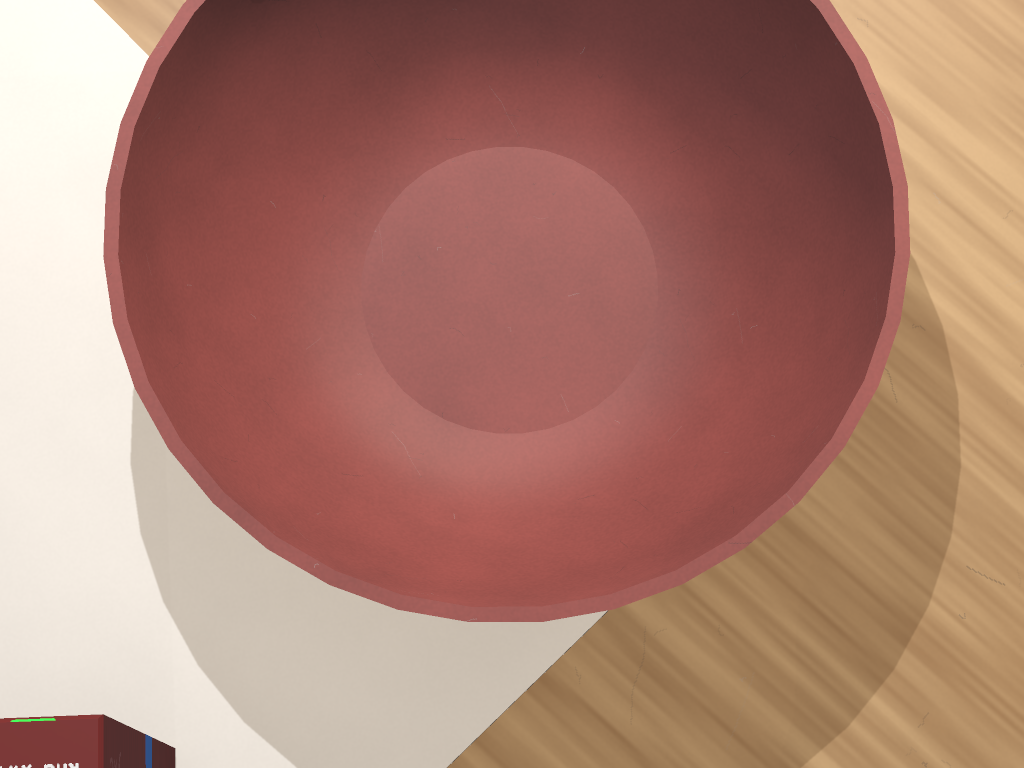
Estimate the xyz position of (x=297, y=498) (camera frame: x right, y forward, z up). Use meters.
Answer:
(-0.044, 0.492, -0.024)

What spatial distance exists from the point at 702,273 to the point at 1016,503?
85mm

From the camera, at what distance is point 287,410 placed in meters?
0.511

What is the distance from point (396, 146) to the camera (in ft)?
1.757

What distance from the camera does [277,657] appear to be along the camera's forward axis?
51.6cm

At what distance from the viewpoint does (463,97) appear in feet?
1.760

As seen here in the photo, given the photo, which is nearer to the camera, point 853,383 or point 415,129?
point 853,383

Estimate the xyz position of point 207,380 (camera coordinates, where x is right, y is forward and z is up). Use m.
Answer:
(-0.063, 0.497, 0.001)

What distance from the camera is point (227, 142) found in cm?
51.3

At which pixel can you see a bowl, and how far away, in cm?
(506,283), 53.0 cm

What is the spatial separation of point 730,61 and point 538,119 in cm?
4.7

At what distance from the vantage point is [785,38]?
0.502 metres

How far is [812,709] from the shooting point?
51.4cm

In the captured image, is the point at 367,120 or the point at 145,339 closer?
the point at 145,339

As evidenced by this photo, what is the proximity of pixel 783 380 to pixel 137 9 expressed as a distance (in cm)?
17.4

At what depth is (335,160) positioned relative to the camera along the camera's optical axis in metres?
0.531

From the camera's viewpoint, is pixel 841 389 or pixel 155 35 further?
pixel 155 35

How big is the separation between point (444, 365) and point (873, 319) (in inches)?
3.92
